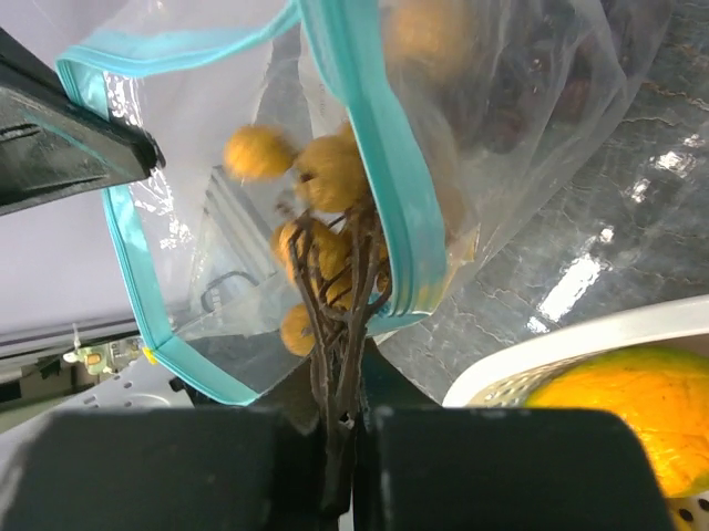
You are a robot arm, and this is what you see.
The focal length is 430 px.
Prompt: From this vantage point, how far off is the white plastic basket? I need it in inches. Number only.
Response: 8.0

